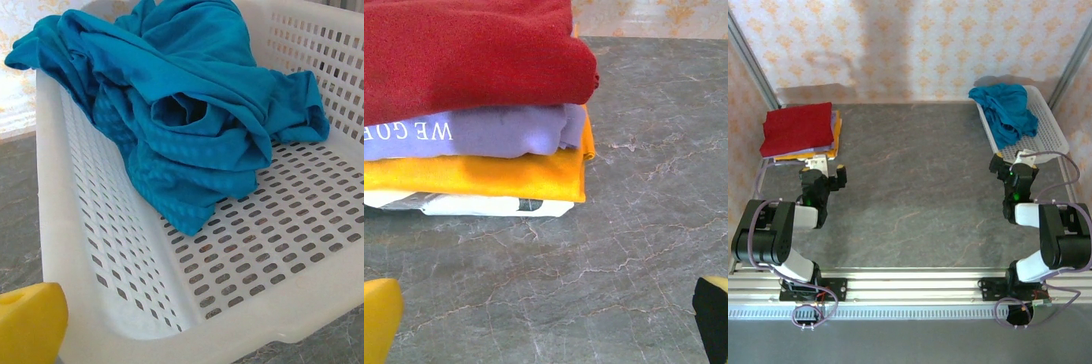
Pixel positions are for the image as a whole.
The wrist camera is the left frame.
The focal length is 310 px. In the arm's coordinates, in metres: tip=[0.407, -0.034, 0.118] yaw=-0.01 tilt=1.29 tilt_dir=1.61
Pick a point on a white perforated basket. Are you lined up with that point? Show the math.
White perforated basket: pixel (319, 291)
Where the gripper would land, going straight down: (221, 305)
Error right in the picture ≈ 0.030 m
Error up in the picture ≈ 0.002 m
Picture right, in the arm's axes = (cos(yaw), sin(yaw)) = (cos(-0.01), sin(-0.01)) = (1.000, -0.010)
Picture up, in the arm's axes = (-sin(yaw), cos(yaw)) = (0.010, 1.000)
Move = error right * picture right + error up * picture up = 0.030 * (1.000, -0.010) + 0.002 * (0.010, 1.000) = (0.030, 0.002) m
Goal = tip + move = (0.407, -0.034) + (0.030, 0.002) = (0.437, -0.032) m
Distance to move = sqrt(0.030^2 + 0.002^2) = 0.030 m
Lined up (within 0.02 m)? 0.030 >= 0.02, so no
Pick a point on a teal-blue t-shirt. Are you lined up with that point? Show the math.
Teal-blue t-shirt: pixel (191, 109)
Where the gripper would land, going straight down: (221, 305)
Error right in the picture ≈ -0.024 m
Error up in the picture ≈ 0.157 m
Picture right, in the arm's axes = (cos(yaw), sin(yaw)) = (cos(-0.01), sin(-0.01)) = (1.000, -0.010)
Picture up, in the arm's axes = (-sin(yaw), cos(yaw)) = (0.010, 1.000)
Move = error right * picture right + error up * picture up = -0.024 * (1.000, -0.010) + 0.157 * (0.010, 1.000) = (-0.022, 0.157) m
Goal = tip + move = (0.407, -0.034) + (-0.022, 0.157) = (0.385, 0.123) m
Distance to move = sqrt((-0.022)^2 + 0.157^2) = 0.159 m
Lined up (within 0.02 m)? 0.159 >= 0.02, so no
